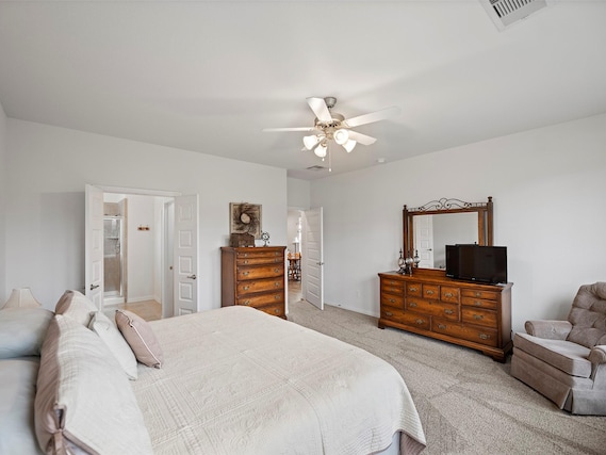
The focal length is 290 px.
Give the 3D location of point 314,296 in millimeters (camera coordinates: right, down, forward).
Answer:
(224, 1425, 5942)

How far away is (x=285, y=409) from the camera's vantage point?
1.29m

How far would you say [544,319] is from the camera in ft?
11.8

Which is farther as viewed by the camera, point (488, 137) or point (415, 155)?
point (415, 155)

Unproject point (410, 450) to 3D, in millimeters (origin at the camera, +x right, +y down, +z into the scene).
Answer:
(628, 1311, 1729)

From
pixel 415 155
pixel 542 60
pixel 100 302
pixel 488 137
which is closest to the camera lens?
pixel 542 60

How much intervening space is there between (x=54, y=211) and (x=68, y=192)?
0.27 meters

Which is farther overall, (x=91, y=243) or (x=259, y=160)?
(x=259, y=160)

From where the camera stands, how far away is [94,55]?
1935mm

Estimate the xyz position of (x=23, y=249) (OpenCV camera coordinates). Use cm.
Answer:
(-307, 25, 300)

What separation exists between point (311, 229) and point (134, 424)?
525 cm

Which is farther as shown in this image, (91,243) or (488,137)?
(488,137)

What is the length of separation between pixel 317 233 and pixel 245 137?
107 inches

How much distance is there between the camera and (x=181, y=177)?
4.19m

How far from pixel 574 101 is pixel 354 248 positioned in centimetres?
360

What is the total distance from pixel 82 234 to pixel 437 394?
4.21m

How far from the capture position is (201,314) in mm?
2772

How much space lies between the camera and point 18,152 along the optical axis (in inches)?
118

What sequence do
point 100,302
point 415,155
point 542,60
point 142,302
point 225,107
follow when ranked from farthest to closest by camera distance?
point 142,302
point 415,155
point 100,302
point 225,107
point 542,60

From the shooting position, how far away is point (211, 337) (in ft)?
7.15

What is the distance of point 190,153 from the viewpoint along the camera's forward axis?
4.27m

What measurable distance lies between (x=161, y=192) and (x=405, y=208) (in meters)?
3.78

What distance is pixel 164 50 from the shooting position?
191 cm
